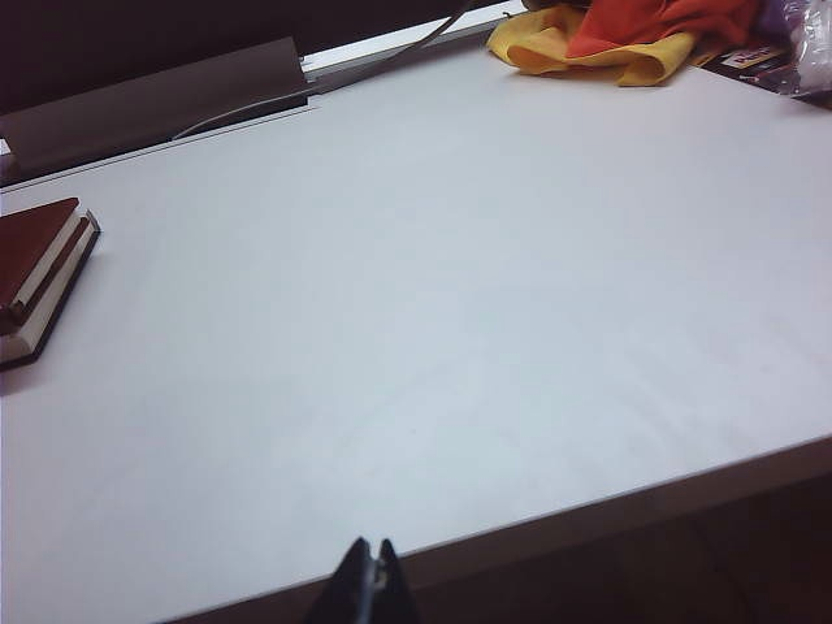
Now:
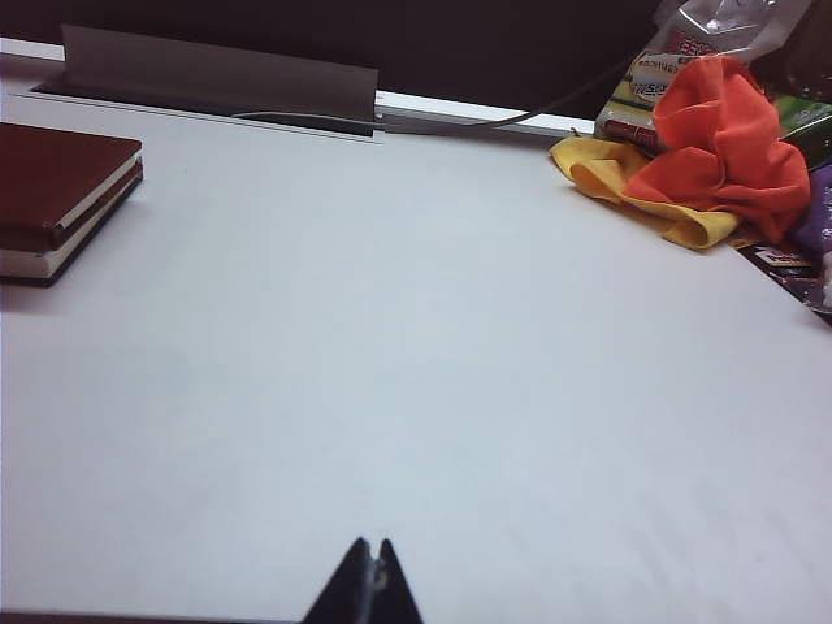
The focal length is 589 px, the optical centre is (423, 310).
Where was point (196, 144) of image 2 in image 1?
[143, 179]
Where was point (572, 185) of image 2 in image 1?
[516, 70]
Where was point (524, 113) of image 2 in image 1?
[447, 20]
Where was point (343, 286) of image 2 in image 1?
[303, 258]
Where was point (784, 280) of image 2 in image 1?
[756, 78]
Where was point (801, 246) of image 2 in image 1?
[769, 35]
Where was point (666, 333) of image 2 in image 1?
[637, 180]
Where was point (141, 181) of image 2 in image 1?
[99, 233]
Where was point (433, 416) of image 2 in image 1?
[411, 348]
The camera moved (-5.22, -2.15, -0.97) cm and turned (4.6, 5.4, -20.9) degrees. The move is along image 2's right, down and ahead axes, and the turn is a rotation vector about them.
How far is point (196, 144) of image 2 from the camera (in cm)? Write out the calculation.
Match in image 1: (143, 179)
Lens distortion: small
With the camera's turn undone = (143, 179) rotated by (-4.6, -5.4, 20.9) degrees = (140, 119)
Parallax in x = 140 - 196 = -56 px
Pixels from centre = 140 - 423 = -283 px
Depth = (focal length * move right - pixels from centre * move ahead) / parallax = (589 * (-5.22) - (-283) * (-0.97)) / (-56) = (-3074.58 - 274.51) / (-56) = -3349.09 / (-56) = 59.8 cm
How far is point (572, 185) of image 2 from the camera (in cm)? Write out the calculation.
Match in image 1: (516, 70)
Lens distortion: small
With the camera's turn undone = (516, 70) rotated by (-4.6, -5.4, 20.9) degrees = (527, 163)
Parallax in x = 527 - 572 = -45 px
Pixels from centre = 527 - 423 = 104 px
Depth = (focal length * move right - pixels from centre * move ahead) / parallax = (589 * (-5.22) - 104 * (-0.97)) / (-45) = (-3074.58 - (-100.88)) / (-45) = -2973.7 / (-45) = 66.1 cm
